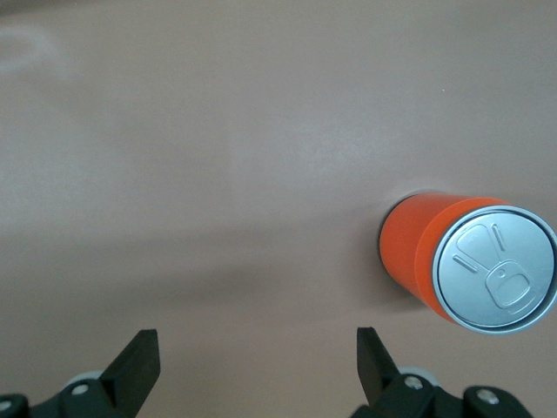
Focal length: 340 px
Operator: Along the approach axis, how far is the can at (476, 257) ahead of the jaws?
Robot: About 0.246 m along the axis.
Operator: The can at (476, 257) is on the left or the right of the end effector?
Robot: Pretty sure it's right.
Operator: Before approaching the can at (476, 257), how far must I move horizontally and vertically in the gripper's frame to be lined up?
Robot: It's 0.255 m to the right and 0.027 m down in the gripper's frame.
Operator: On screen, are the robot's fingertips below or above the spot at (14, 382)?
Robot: In the shot, the robot's fingertips are above the spot at (14, 382).
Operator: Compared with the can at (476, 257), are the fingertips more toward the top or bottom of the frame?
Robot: The fingertips are nearer the bottom of the frame than the can at (476, 257).
